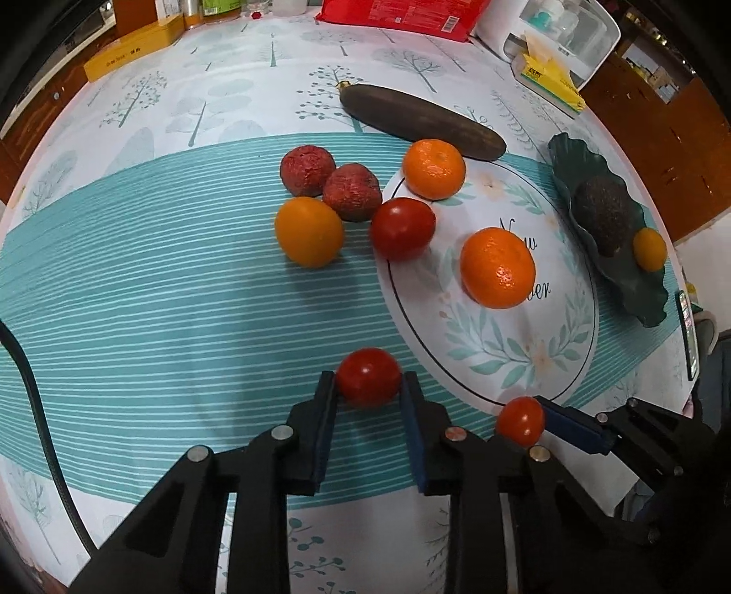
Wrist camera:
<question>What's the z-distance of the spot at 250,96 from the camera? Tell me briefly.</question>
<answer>17.3 centimetres or so.</answer>
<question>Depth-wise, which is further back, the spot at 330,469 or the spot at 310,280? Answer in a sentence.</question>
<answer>I think the spot at 310,280.</answer>
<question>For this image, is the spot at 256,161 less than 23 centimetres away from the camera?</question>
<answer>yes</answer>
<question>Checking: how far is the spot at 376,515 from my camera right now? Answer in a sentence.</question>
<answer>Its depth is about 11.2 centimetres.</answer>
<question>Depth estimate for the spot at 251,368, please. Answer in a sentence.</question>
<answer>That's 12.2 centimetres.</answer>
